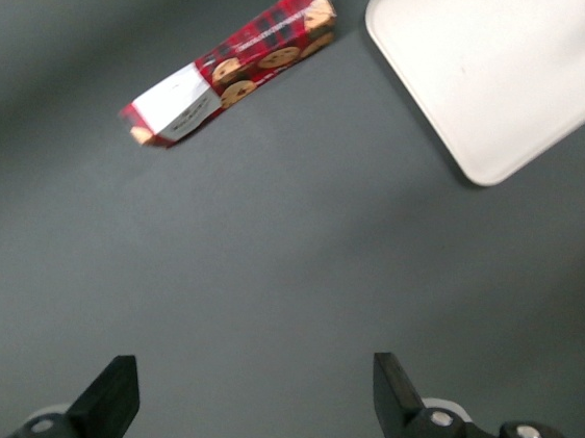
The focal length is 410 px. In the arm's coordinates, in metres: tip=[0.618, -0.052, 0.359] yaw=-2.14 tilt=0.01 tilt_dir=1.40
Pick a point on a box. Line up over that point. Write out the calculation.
Box: pixel (232, 63)
Spot straight below the gripper: (273, 220)
Gap right in the picture ≈ -0.036 m
Gap up in the picture ≈ 0.170 m
Picture right, in the arm's axes = (cos(yaw), sin(yaw)) = (cos(-2.14), sin(-2.14)) = (-0.539, -0.842)
Picture up, in the arm's axes = (-sin(yaw), cos(yaw)) = (0.842, -0.539)
Move = gap right × picture right + gap up × picture up = -0.036 × (-0.539, -0.842) + 0.170 × (0.842, -0.539) = (0.163, -0.061) m
Goal = tip + move = (0.618, -0.052) + (0.163, -0.061) = (0.781, -0.113) m
Length of the move = √(0.163² + (-0.061)²) = 0.174 m
Already lined up (within 0.02 m)? 0.174 ≥ 0.02, so no
